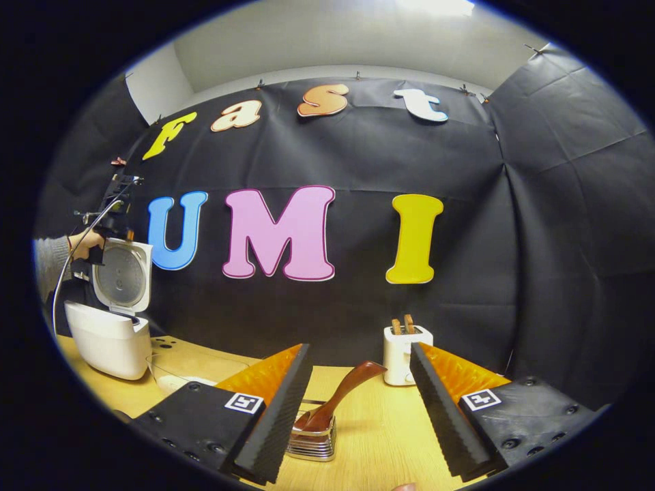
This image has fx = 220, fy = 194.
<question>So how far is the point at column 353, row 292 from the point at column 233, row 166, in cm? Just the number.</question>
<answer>62.7</answer>
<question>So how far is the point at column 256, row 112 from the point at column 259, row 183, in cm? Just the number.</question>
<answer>42.9</answer>
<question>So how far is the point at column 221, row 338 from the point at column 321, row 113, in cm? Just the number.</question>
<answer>102.9</answer>
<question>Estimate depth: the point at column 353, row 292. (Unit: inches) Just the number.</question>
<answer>24.6</answer>
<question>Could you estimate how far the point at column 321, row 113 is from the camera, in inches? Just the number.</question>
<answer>28.2</answer>
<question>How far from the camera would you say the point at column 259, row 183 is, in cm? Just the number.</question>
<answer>66.0</answer>
